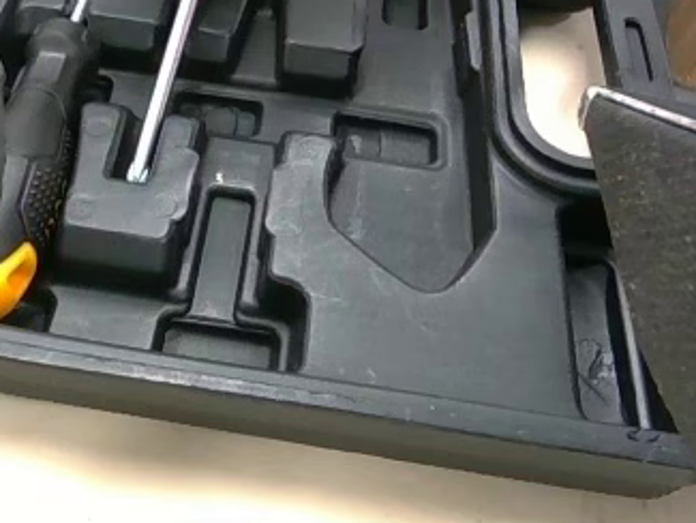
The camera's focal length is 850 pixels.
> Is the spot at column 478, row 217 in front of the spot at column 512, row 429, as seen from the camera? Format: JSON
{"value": false}
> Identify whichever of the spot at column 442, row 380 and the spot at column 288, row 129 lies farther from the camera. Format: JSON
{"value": "spot at column 288, row 129"}
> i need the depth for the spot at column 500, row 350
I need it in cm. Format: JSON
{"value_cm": 18.8}
